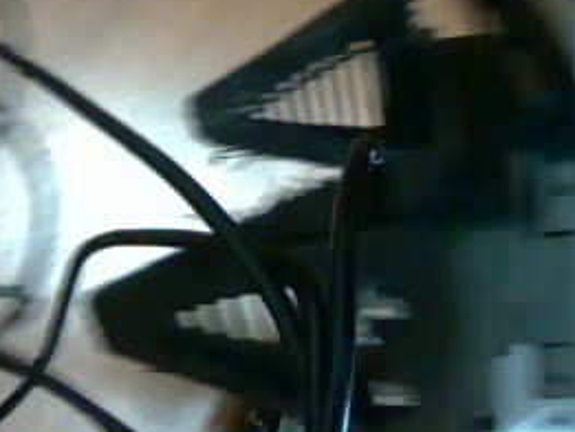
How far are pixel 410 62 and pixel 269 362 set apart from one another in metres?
0.11

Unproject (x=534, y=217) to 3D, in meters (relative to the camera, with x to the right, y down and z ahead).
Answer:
(0.042, 0.000, 0.119)

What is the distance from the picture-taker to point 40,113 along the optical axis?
0.37 metres

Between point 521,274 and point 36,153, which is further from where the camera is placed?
point 36,153

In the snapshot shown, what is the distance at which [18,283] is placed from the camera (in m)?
0.36

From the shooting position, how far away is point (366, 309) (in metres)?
0.12

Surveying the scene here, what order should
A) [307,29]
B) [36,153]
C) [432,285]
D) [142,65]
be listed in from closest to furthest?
[432,285] → [307,29] → [36,153] → [142,65]

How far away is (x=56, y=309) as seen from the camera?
0.38 m

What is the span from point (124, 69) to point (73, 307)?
13.5cm

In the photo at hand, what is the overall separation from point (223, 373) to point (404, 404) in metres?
0.04

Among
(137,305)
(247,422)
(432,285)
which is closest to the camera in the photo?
(432,285)

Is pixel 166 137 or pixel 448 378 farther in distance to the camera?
pixel 166 137

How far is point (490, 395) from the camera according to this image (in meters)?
0.12

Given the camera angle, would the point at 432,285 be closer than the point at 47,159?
Yes

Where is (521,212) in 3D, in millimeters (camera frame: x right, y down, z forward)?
(39, 0, 117)

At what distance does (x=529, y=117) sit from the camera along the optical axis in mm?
119

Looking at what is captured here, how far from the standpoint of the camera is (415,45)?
0.21 meters

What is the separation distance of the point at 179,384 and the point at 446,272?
1.199 feet

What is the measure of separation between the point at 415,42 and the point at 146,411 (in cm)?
29.8

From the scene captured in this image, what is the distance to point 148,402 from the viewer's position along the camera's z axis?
427mm

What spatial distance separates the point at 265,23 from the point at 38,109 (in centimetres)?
20.6

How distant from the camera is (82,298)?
0.39 meters

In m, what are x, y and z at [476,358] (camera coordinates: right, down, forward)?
(0.032, 0.024, 0.116)
